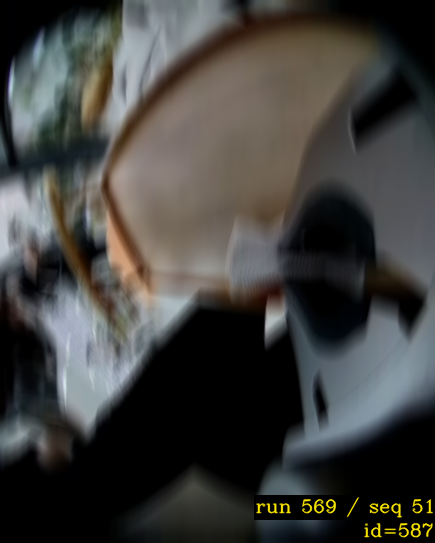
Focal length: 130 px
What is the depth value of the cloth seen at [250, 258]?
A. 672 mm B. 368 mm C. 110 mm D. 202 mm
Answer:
C
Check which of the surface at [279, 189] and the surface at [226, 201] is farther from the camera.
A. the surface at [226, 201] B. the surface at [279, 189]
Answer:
A
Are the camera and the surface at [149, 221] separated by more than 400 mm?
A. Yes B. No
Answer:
B
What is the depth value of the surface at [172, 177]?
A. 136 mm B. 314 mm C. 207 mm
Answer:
A
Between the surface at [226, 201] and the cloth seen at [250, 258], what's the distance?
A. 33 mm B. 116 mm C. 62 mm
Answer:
C
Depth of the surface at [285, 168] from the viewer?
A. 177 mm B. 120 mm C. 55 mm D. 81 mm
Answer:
D
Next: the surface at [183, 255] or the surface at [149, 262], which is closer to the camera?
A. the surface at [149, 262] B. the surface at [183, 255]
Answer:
B
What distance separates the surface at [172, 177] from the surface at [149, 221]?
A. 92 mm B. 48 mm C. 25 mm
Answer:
A
